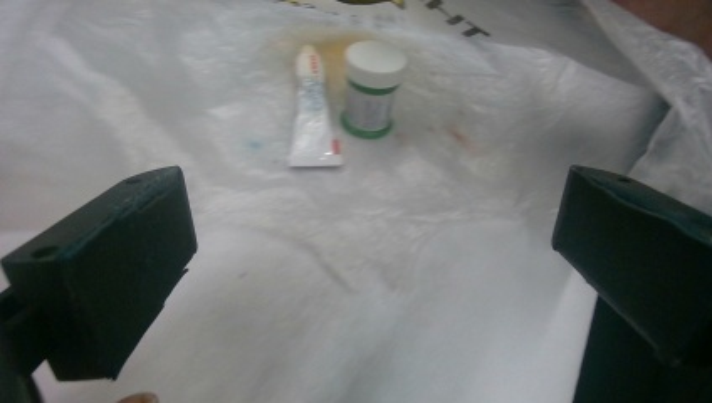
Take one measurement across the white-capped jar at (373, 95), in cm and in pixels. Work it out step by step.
Physical size ≈ 6.3 cm
Opposite edges: (370, 136), (378, 43)
Size in pixels = √((378 - 370)² + (136 - 43)²) = 93 px
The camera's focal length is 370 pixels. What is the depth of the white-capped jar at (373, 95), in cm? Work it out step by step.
Depth = focal length · physical size / size in pixels = 370 · 6.3 / 93 = 25.1 cm
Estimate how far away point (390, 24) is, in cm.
38.3
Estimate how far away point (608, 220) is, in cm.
7.0
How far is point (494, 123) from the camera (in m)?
0.29
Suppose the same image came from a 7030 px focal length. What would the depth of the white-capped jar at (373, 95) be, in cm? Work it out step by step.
Depth = focal length · physical size / size in pixels = 7030 · 6.3 / 93 = 476.2 cm
